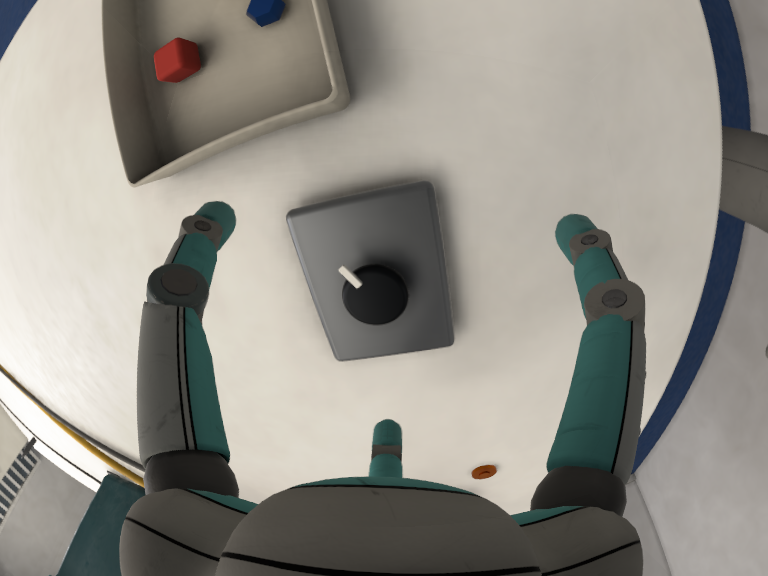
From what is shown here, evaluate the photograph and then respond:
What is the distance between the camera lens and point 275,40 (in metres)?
0.14

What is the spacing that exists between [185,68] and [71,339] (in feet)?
1.53

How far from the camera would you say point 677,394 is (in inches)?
54.93

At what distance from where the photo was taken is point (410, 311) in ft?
0.72

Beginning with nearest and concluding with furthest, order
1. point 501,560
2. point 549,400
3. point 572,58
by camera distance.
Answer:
point 501,560
point 572,58
point 549,400

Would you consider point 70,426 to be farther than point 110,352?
Yes

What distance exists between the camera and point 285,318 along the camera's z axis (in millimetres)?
248

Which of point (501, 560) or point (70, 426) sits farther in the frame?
point (70, 426)

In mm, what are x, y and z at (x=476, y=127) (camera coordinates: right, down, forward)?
(60, -104, 173)

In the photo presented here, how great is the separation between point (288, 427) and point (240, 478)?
0.23m

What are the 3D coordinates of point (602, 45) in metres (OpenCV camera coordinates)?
(0.159, -0.177, 0.130)

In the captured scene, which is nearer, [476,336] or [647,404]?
[476,336]

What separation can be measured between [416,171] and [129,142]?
0.21m

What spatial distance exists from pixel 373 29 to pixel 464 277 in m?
0.19

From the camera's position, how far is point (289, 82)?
0.16 m

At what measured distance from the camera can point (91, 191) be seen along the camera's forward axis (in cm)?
19.4

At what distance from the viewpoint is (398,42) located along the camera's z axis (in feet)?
0.49

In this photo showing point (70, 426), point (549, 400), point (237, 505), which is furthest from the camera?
point (70, 426)

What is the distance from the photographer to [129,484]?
1.872 ft

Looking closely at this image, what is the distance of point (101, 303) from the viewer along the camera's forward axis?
0.845ft

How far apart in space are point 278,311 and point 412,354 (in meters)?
0.12

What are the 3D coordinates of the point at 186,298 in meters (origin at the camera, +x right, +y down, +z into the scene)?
(-0.061, 0.003, 0.080)

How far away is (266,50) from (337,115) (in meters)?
0.07
